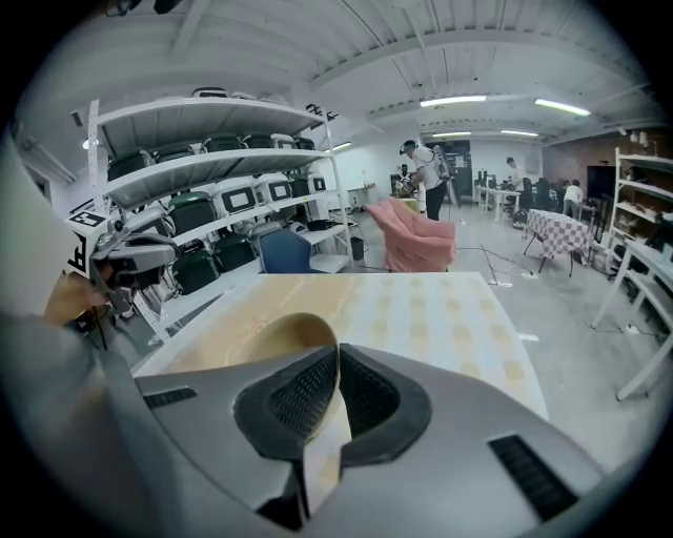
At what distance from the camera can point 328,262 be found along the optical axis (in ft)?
6.82

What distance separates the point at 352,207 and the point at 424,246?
14.734 feet

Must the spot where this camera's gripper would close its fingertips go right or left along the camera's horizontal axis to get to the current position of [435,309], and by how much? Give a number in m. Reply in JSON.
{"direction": "right", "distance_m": 0.197}

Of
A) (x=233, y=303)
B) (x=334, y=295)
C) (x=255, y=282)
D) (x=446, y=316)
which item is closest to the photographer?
(x=446, y=316)

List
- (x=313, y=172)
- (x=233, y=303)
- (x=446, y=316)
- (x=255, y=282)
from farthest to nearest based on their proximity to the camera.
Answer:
(x=313, y=172), (x=255, y=282), (x=233, y=303), (x=446, y=316)

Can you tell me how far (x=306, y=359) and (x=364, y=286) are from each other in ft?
1.06

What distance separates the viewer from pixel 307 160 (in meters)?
1.52

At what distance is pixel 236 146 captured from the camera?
91.0 centimetres

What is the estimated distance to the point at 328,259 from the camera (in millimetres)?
2176

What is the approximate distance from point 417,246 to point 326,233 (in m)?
0.97

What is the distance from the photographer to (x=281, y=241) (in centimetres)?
118.4

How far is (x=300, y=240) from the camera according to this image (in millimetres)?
1273

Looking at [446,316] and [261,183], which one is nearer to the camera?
[446,316]

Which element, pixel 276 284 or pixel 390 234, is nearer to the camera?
pixel 276 284

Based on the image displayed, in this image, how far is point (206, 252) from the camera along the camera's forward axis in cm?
91.5

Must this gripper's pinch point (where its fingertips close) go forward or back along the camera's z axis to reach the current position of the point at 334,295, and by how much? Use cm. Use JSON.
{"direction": "forward", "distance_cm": 28.3}

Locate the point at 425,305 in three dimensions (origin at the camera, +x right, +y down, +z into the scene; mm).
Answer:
(175, 78, 295)

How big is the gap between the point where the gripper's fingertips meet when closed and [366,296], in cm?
26.5

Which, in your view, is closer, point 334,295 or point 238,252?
point 334,295

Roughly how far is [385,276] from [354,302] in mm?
124

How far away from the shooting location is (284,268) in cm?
115.5

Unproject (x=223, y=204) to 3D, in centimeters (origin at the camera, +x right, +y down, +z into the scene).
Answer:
(-75.8, -41.1, 86.1)

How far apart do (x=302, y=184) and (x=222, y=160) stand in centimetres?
77.9

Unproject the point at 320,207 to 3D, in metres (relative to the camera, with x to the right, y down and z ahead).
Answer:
(-0.270, -0.839, 2.137)

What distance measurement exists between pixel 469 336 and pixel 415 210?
268.7 centimetres

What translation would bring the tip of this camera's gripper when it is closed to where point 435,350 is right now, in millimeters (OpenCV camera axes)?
(156, 76, 100)

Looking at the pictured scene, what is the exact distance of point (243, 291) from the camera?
1.661 feet
